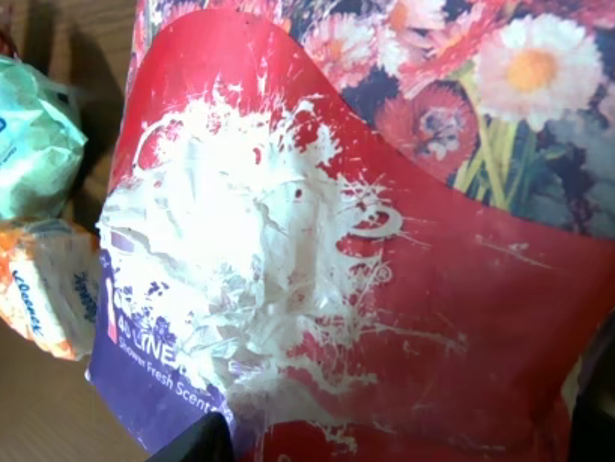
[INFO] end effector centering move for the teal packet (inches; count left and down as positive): [+6.7, -0.7]
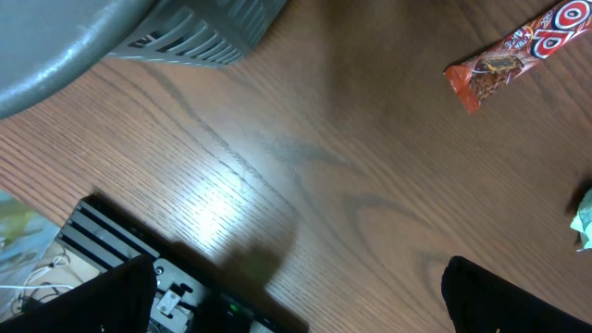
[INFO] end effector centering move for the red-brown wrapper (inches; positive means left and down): [-7.2, -0.8]
